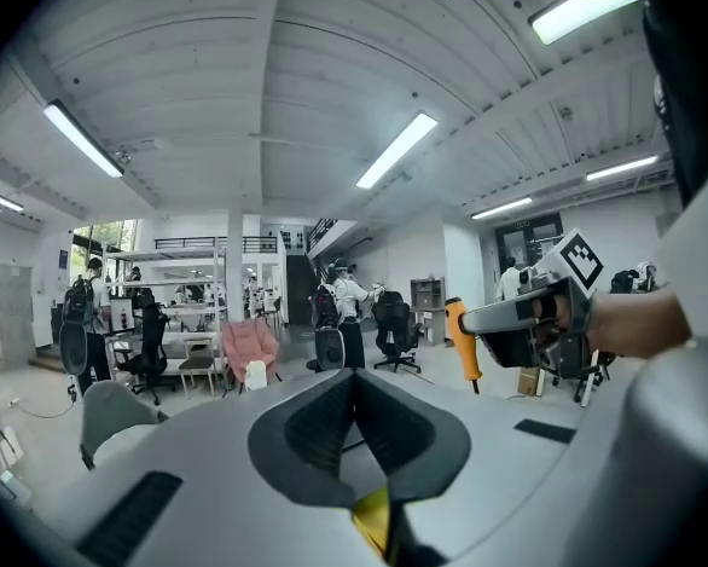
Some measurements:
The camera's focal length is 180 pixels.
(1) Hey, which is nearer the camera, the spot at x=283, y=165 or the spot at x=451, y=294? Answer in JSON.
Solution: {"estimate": "spot at x=283, y=165"}
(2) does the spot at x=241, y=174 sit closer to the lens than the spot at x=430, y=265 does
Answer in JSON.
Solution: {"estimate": true}
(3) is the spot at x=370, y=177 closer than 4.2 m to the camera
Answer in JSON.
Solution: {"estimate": true}
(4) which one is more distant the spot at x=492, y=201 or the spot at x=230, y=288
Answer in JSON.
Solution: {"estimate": "spot at x=492, y=201"}
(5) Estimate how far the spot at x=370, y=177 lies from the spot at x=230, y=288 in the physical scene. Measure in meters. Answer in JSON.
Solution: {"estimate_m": 2.55}
